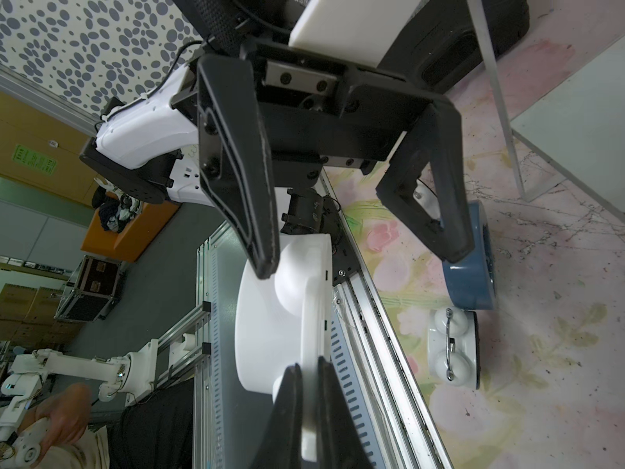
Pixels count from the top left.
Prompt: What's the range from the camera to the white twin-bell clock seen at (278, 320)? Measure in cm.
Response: about 11.3 cm

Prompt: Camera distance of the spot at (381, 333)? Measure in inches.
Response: about 17.3 in

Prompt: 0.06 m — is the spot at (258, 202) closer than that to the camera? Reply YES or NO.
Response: NO

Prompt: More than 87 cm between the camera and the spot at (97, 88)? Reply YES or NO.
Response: NO

